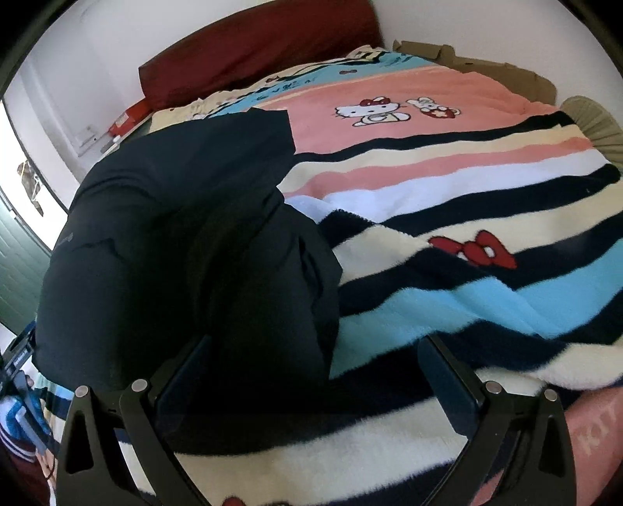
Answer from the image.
[request] Give me the range from the camera to the point at <356, 410>. [cm]
[reply] 10.9 centimetres.
[request] Please report the distance between the lens and the point at <465, 366>. [cm]
[reply] 7.4 centimetres.
[request] Estimate the distance between the camera and the point at <153, 408>. [cm]
[reply] 5.5 centimetres.
[request] Work out how far the point at <485, 120> is from the camera's viewpoint. [cm]
[reply] 30.5 centimetres.
[request] Are the camera and the point at <268, 94> less than 34 centimetres apart?
[reply] Nope.
[request] Distance of the point at <220, 93> from the lens in cm?
[reply] 99.8 centimetres.
[request] camera to the point at <446, 340> distance pls
[cm]
[reply] 11.3 centimetres.
[request] How much is the distance from the point at <268, 94> to the point at <485, 120> in cm?
[reply] 80.0 centimetres.
